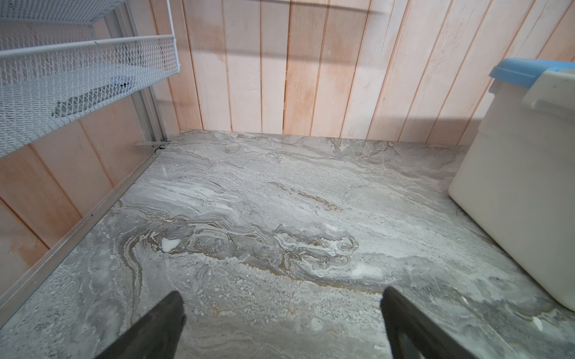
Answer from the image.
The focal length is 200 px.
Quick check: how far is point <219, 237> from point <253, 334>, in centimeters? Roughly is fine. roughly 11 cm
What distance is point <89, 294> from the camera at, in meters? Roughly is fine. Roughly 0.19 m.
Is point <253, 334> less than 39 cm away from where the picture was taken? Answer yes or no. Yes.
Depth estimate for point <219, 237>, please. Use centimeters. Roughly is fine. Approximately 25 cm.
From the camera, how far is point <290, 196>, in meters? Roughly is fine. That's 0.31 m.
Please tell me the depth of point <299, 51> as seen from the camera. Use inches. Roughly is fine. 15 in, roughly.
